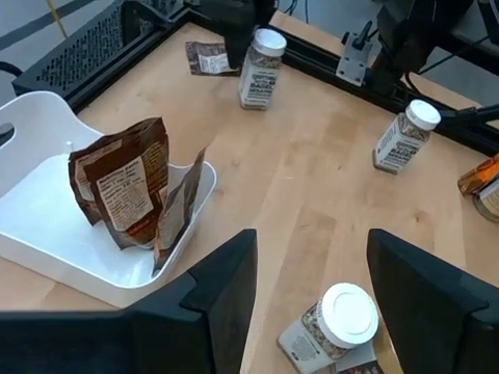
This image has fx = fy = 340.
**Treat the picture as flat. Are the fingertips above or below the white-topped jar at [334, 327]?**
above

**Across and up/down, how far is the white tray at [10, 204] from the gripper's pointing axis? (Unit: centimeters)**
left 27.0 cm; down 6.6 cm

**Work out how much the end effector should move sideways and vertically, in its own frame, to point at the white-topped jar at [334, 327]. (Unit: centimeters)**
right 2.7 cm; down 11.4 cm

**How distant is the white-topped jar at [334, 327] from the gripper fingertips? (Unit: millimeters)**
approx. 148 mm

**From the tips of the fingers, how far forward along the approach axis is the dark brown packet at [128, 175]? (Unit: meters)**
approx. 0.155 m

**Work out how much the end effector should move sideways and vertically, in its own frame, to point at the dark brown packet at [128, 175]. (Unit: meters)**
left 0.130 m; down 0.023 m

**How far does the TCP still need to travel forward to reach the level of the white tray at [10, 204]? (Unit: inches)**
approx. 7.8 in

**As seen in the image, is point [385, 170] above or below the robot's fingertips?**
above

